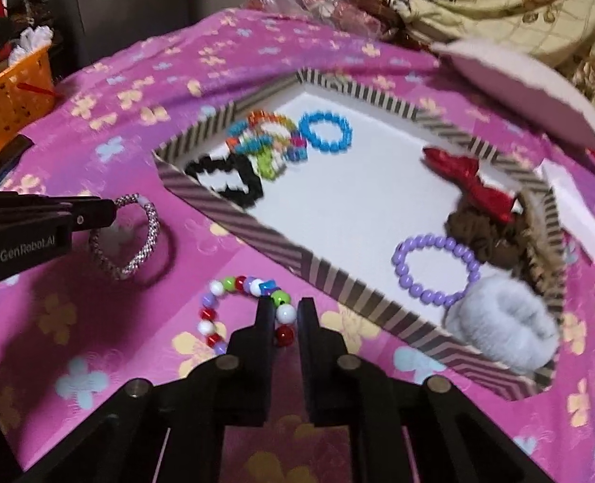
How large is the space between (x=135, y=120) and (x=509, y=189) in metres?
0.451

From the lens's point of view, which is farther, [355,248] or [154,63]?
[154,63]

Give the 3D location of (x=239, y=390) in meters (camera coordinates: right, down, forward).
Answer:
(-0.015, 0.040, 0.069)

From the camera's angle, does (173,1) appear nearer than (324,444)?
No

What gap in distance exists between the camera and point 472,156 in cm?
27.0

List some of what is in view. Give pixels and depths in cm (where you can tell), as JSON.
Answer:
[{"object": "blue bead bracelet", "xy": [325, 132]}, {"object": "black scrunchie", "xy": [246, 177], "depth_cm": 23.0}, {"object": "grey scrunchie", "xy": [504, 323], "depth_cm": 12.8}, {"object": "striped box", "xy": [274, 244], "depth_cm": 17.8}, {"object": "purple bead bracelet", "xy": [435, 268]}, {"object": "multicoloured bead bracelet", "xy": [241, 285]}]

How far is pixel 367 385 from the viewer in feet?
0.225

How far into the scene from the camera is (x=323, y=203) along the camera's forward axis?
233 millimetres

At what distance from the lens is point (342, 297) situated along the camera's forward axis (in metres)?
0.173

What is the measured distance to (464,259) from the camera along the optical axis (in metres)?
0.205

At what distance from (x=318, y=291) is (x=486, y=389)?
0.460 ft

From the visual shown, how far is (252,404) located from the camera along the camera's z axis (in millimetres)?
65

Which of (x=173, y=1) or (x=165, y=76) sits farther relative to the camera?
(x=173, y=1)

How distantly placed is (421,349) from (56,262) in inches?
11.06

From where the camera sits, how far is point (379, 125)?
1.009 ft

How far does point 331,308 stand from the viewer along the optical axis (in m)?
0.183

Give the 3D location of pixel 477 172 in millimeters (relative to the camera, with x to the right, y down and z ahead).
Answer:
(201, -74, 273)

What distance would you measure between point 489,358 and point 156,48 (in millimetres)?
718
